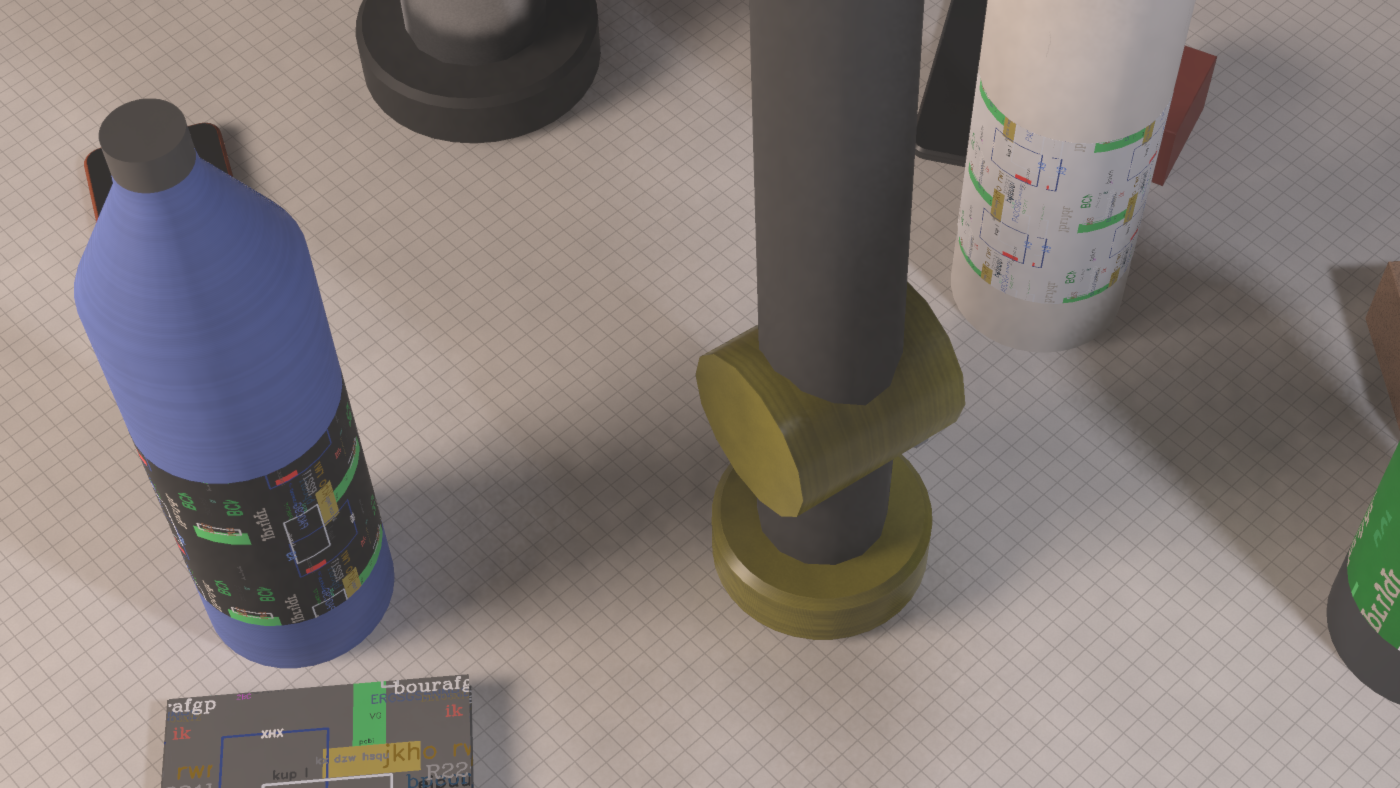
Operator: Depth comparison between the bottle located at (233, 395) and point (897, 566): which is farther?
Robot: point (897, 566)
Operator: Find the depth of point (460, 778). Give it in metres. Just the number.
Robot: 0.886
Operator: In terms of distance from the camera, by what margin does point (1207, 78) exceed point (737, 569), in metres? Just the number.
Robot: 0.166
Operator: Distance of point (1118, 47) from camera < 0.5 meters? Yes or no?
Robot: No.
Operator: Which sits closer to the camera, point (1381, 671) or point (1191, 123), in this frame?
Robot: point (1381, 671)
Operator: Calculate the distance from point (737, 569) to point (1207, 78). Give it in metres. Just the number.
Robot: 0.390
